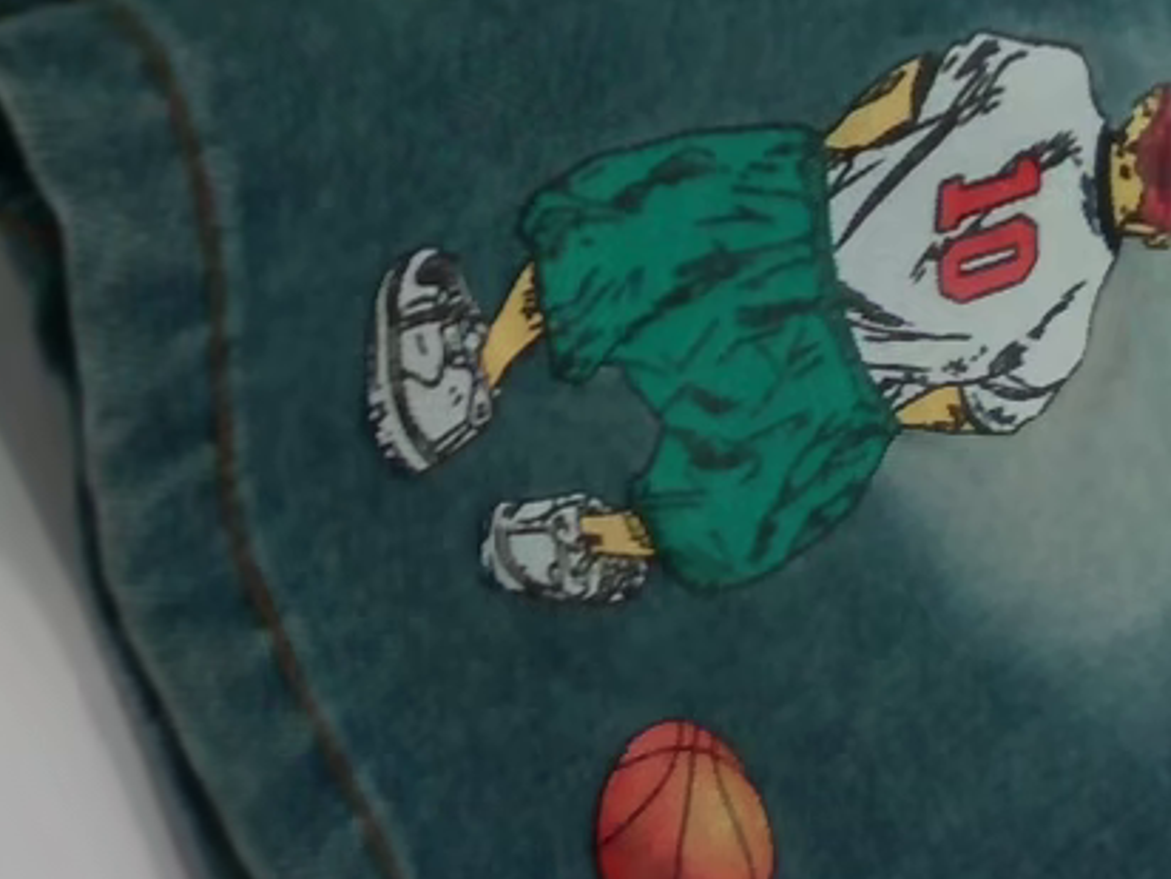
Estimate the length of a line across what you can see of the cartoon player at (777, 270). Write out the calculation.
True span ~ 5.4 cm
Edge pixels: (705, 132), (880, 465)
Span in the image = sqrt((880 - 705)**2 + (465 - 132)**2) = 376 px
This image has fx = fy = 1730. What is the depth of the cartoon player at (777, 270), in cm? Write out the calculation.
Depth = focal length * true span / span in the image = 1730 * 5.4 / 376 = 24.8 cm
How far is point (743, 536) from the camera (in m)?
0.23
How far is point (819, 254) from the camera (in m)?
0.25
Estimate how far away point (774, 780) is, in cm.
22.7
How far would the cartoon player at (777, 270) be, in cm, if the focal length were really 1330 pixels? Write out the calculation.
Depth = focal length * true span / span in the image = 1330 * 5.4 / 376 = 19.1 cm
